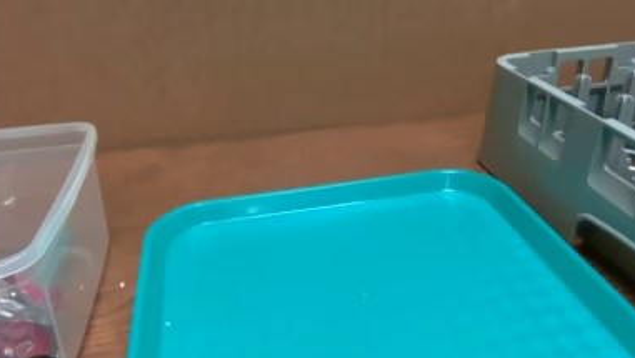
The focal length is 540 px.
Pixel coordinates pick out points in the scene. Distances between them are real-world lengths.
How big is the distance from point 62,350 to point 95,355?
0.036 metres

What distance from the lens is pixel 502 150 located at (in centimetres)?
49.6

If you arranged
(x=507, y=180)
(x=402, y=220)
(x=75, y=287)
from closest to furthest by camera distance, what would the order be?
(x=75, y=287)
(x=402, y=220)
(x=507, y=180)

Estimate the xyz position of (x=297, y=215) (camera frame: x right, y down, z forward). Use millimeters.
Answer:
(-17, 31, 462)

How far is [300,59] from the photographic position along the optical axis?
58.7 centimetres

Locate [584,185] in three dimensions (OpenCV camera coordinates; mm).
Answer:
(198, 5, 397)

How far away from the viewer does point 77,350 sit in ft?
1.067

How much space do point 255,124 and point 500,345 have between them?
0.377 metres

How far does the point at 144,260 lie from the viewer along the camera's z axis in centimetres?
38.4

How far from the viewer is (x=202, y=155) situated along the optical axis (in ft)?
1.902

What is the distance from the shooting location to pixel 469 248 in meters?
0.412

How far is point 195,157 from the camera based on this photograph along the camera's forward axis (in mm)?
576

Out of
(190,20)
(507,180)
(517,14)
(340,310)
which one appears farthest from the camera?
(517,14)

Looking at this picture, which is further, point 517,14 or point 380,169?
point 517,14

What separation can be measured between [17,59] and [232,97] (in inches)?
8.35

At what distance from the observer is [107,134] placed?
23.14 inches

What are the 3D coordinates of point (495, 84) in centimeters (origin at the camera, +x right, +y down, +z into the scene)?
(16.5, -8.7, 49.8)

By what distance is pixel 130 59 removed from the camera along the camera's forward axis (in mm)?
556

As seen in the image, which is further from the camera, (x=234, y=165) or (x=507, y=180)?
(x=234, y=165)

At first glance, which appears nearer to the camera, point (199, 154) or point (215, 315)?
point (215, 315)

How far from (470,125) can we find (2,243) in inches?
18.84

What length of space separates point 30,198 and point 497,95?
0.405 m

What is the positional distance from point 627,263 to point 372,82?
334 mm
